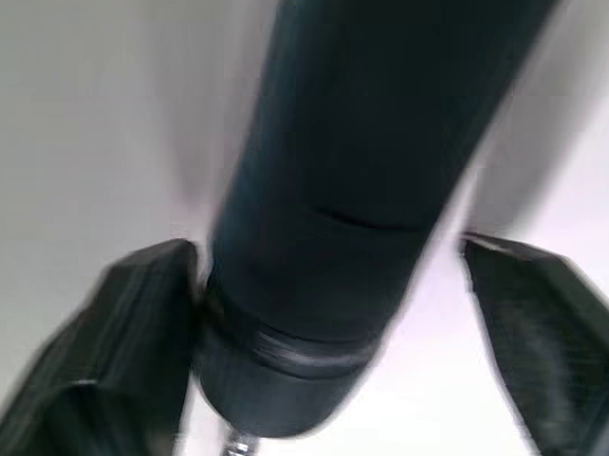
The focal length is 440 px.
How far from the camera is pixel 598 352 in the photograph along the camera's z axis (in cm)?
6.2

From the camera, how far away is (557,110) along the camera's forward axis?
89mm

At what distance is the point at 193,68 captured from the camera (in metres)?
0.089

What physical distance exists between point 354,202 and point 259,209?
16mm

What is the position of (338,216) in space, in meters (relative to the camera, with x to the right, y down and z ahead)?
(0.005, -0.002, 0.067)

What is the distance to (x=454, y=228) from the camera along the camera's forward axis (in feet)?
0.339

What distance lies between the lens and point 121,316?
0.211 ft

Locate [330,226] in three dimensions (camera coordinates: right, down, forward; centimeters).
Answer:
(0.4, 0.0, 6.8)

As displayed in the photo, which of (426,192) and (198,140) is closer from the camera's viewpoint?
(426,192)

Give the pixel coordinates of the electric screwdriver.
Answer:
[376, 165]

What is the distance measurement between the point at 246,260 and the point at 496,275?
4.8 cm

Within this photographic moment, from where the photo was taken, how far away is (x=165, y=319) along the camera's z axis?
68mm

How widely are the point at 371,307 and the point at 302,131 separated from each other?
34 mm

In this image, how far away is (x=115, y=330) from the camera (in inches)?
2.47

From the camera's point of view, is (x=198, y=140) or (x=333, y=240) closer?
(x=333, y=240)

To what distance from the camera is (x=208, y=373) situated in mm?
91
